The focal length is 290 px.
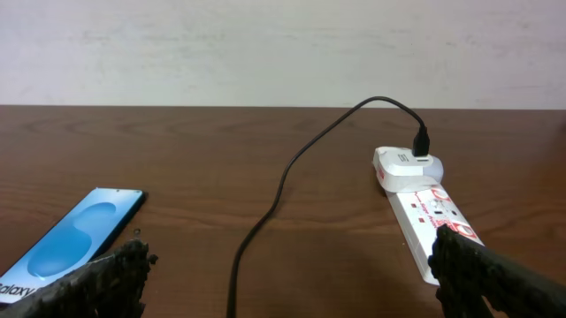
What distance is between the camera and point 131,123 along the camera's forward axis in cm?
54.5

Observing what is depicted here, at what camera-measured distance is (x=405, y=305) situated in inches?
9.59

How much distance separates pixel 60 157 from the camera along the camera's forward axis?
44.5cm

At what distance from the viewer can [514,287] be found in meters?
0.061

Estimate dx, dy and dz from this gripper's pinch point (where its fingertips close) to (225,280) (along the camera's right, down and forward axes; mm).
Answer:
(-50, 79, 169)

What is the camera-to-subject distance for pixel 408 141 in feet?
1.573

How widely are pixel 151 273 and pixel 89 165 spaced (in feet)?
0.804

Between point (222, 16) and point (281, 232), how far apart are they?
41.3 centimetres

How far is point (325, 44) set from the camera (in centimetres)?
53.6

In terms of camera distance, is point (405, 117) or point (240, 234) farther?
point (405, 117)

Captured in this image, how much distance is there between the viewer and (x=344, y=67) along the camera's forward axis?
0.556 m

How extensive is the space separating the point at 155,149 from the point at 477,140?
1.763 ft

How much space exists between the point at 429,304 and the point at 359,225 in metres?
0.100

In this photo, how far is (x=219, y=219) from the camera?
33.0 centimetres

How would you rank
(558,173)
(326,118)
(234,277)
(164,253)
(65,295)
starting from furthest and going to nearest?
(326,118) > (558,173) > (164,253) > (234,277) > (65,295)

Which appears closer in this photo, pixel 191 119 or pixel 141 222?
pixel 141 222

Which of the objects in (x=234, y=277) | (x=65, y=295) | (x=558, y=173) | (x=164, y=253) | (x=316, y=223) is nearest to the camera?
(x=65, y=295)

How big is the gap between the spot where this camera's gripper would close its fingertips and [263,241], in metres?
0.216

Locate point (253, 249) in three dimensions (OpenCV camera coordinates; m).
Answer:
(-0.028, 0.094, 0.294)

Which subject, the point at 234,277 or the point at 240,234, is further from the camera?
the point at 240,234

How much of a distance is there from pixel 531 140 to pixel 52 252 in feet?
2.283

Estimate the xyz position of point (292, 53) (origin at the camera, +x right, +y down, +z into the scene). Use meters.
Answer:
(0.023, -0.200, 0.548)

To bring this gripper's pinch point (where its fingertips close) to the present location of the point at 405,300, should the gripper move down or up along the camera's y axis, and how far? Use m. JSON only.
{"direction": "down", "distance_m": 0.089}

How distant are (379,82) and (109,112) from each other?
554 mm

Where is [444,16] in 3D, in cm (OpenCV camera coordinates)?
(28.9, -24.9, 50.0)

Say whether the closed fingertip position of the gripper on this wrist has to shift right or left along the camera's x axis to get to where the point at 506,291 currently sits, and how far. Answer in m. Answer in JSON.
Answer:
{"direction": "right", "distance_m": 0.050}

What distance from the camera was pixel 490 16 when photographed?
1.627 feet
